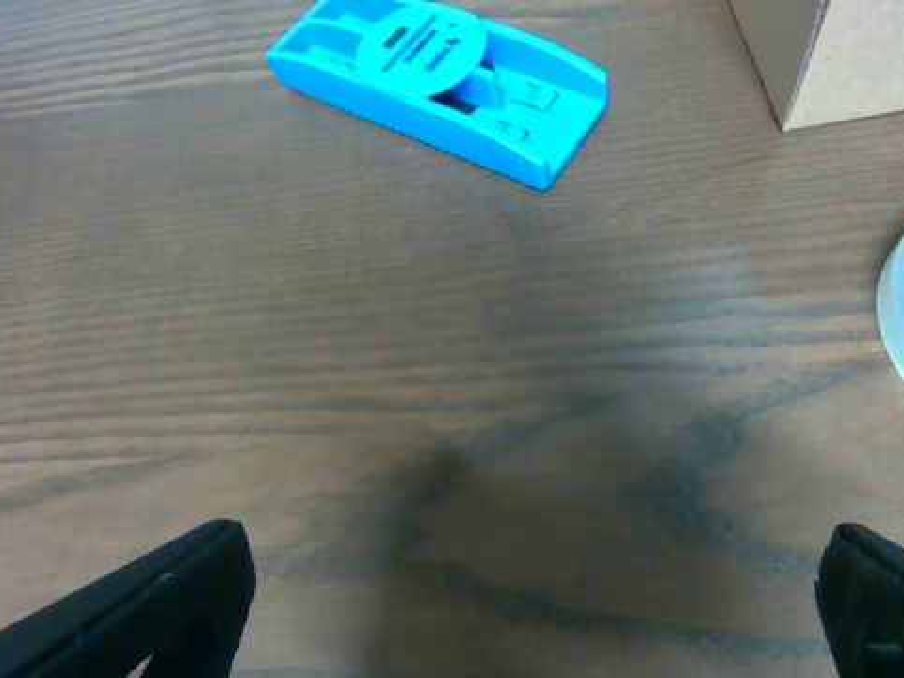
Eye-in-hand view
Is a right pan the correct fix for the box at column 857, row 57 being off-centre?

yes

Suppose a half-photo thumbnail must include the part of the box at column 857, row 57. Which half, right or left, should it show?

right

